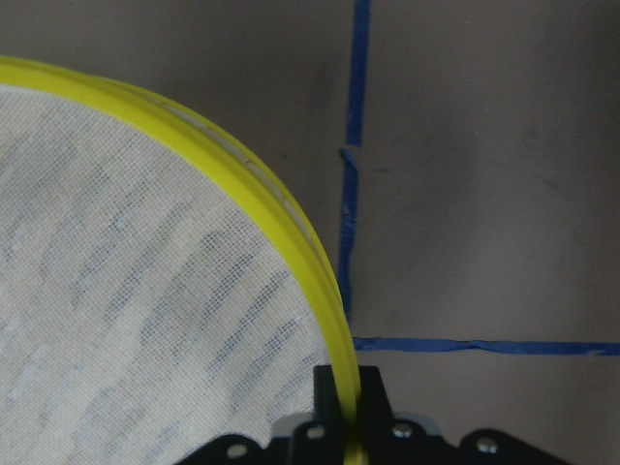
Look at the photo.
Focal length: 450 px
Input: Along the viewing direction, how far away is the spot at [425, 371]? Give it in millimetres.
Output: 315
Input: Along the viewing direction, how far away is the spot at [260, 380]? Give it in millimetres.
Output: 162
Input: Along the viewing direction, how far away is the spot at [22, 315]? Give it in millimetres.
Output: 160
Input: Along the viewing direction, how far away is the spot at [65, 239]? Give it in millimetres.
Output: 153
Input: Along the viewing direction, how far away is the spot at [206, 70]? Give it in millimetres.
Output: 276
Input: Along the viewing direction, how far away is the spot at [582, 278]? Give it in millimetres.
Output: 304
